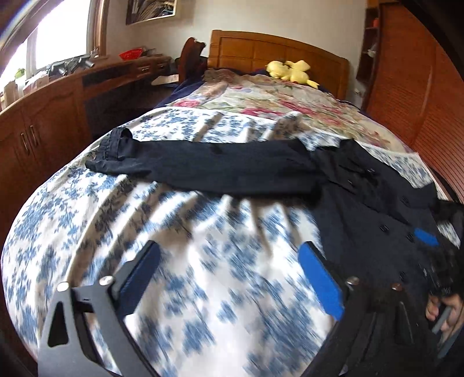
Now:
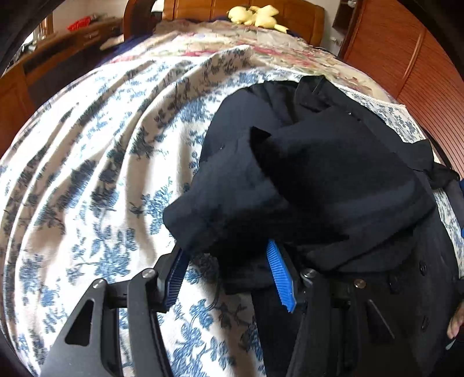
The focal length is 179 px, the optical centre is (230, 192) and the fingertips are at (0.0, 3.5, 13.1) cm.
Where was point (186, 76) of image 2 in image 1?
[265, 138]
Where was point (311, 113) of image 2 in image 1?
[347, 173]
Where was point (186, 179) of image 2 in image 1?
[287, 212]
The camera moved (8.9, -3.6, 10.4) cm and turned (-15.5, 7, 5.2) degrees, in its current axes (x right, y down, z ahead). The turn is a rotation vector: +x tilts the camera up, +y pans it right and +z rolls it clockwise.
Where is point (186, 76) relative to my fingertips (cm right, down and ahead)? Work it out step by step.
Same point in image 1: (265, 138)
Lens distortion: too large to triangulate
Depth by eye ~ 24.6 cm
Right of the camera ~ -7.4 cm
Down from the camera ~ -19.4 cm
From the fingertips = (right, down, depth) - fingertips = (-7.4, -19.4, 24.6) - (0.0, 3.5, 13.1) = (-7.4, -22.9, 11.5) cm
Is that point where the fingertips would close? no
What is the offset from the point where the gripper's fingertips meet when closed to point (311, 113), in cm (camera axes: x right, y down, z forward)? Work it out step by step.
Same point in image 1: (347, 173)
Lens distortion: too large to triangulate
Depth by eye ~ 25.2 cm
Right of the camera ~ 13.4 cm
Down from the camera ~ -13.1 cm
From the fingertips = (right, down, depth) - fingertips = (13.4, -13.1, 25.2) - (0.0, 3.5, 13.1) = (13.4, -16.6, 12.1) cm
Is that point where the fingertips would close? no
